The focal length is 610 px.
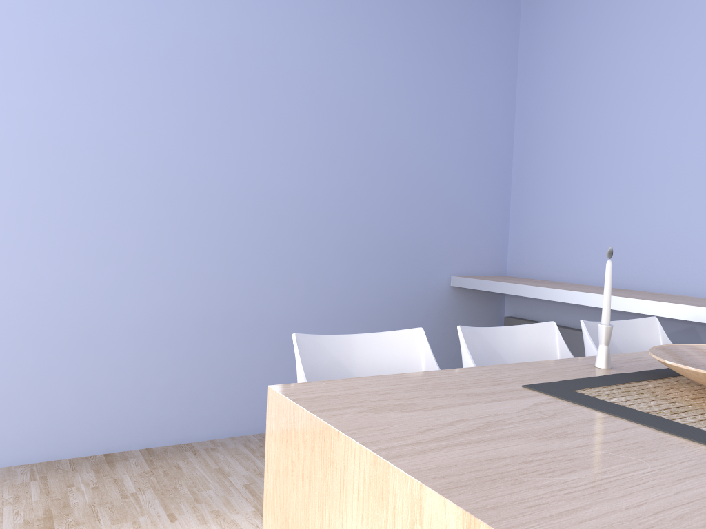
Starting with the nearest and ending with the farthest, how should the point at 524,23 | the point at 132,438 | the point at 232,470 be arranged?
1. the point at 232,470
2. the point at 132,438
3. the point at 524,23

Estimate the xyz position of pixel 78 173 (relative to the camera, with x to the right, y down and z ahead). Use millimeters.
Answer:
(-1221, -404, 2724)

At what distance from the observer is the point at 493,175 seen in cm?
391

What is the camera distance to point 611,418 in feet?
4.07

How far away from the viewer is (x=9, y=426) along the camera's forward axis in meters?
2.65

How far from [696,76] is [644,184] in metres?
0.56

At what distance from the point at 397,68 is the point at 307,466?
2782mm

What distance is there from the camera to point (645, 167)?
3151 mm

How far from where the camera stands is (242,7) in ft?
9.98

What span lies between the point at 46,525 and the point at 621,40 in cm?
349

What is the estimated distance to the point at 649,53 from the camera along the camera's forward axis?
3.14 metres

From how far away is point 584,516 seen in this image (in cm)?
79

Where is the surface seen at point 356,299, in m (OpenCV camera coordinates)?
(0.02, 0.20, 3.47)

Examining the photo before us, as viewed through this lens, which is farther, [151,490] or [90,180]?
[90,180]

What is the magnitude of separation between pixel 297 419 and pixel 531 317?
112 inches

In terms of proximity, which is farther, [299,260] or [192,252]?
[299,260]

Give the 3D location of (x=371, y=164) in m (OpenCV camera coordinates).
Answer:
(0.11, -0.56, 3.46)

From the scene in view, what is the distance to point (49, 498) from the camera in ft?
7.77

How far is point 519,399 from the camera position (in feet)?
4.46

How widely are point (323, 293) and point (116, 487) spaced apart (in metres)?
1.40

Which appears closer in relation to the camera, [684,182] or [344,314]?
[684,182]

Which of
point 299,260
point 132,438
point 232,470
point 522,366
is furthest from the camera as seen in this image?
point 299,260

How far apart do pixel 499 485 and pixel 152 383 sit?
7.84ft
